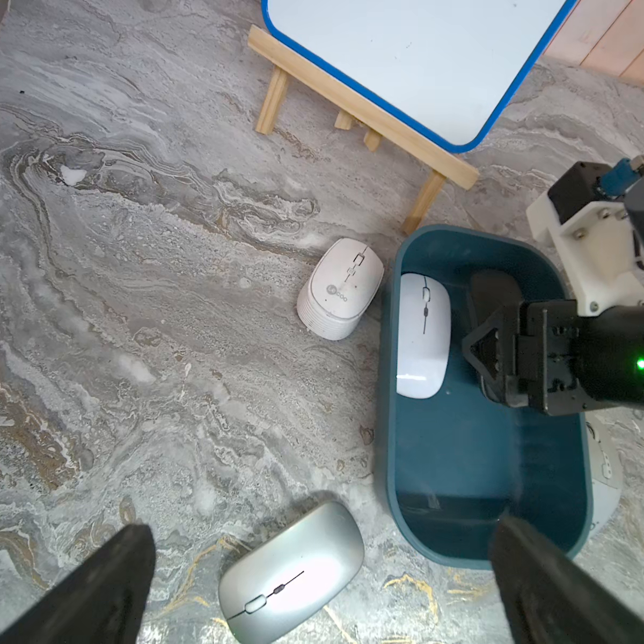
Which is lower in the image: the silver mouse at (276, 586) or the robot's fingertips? The silver mouse at (276, 586) is lower in the image.
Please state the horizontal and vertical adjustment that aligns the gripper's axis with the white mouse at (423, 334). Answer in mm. The in-plane displacement from the gripper axis to the white mouse at (423, 334) amounts to 84 millimeters to the right and 57 millimeters down.
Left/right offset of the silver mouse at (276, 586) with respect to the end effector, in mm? Something like 34 millimeters to the left.
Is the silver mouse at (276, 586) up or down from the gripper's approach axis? In the gripper's frame, the vertical direction toward the silver mouse at (276, 586) is down.
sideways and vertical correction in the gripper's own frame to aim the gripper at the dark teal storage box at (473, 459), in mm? Go 132 millimeters to the right and 155 millimeters down.
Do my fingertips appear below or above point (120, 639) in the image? In the image, the fingertips are above point (120, 639).
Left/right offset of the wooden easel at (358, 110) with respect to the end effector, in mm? Something like 28 millimeters to the right.
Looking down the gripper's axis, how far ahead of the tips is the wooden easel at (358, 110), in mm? Around 278 millimeters forward.
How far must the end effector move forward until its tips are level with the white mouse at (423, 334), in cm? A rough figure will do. 21 centimeters from the fingertips.
